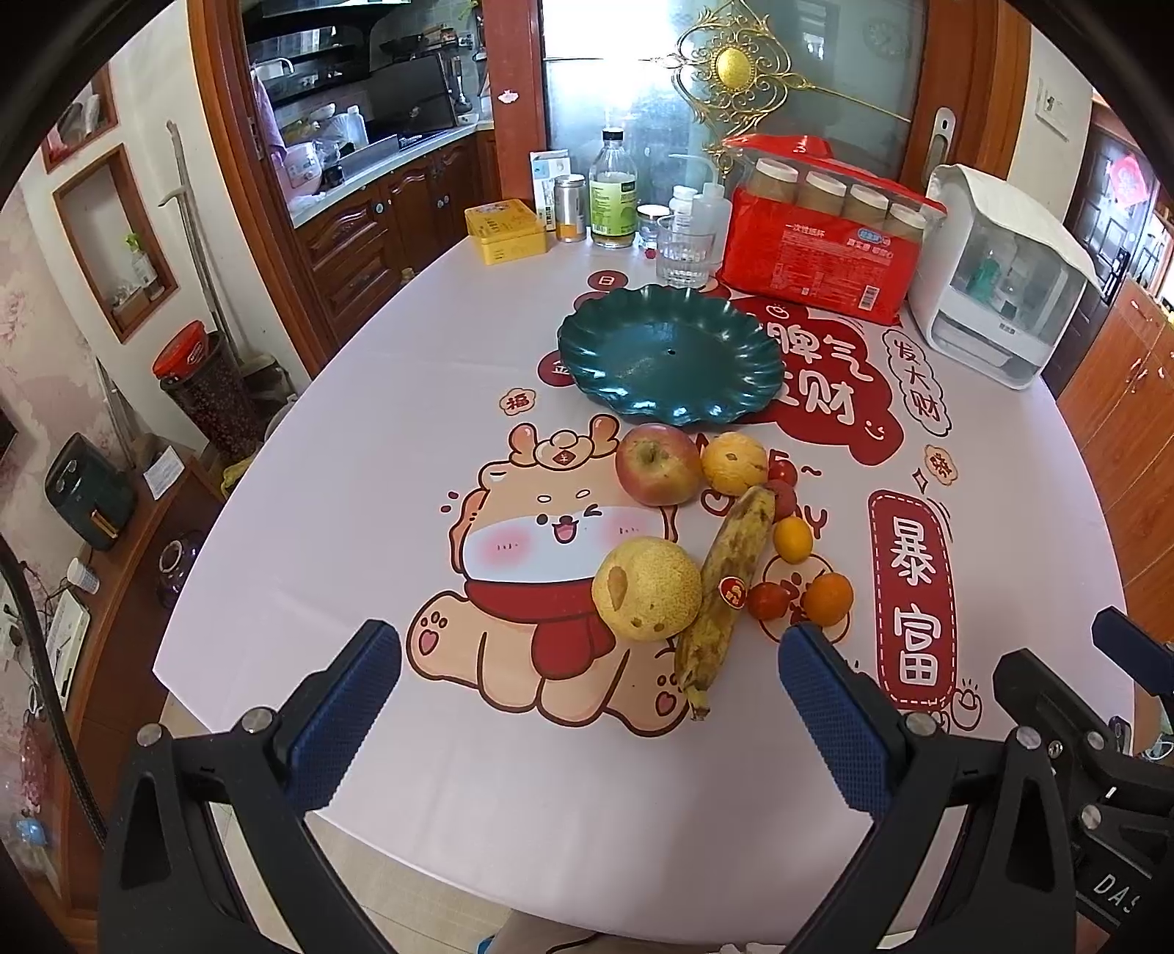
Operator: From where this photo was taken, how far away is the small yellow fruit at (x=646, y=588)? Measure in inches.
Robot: 10.0 in
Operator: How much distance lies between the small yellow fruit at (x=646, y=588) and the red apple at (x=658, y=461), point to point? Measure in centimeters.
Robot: 10.7 cm
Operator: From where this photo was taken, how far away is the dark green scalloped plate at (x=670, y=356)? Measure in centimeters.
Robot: 46.1 cm
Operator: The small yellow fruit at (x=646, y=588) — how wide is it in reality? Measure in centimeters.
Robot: 7.0 cm
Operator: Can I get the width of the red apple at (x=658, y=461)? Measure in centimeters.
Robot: 6.3 cm
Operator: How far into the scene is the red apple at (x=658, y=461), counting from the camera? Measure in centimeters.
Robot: 32.5 cm
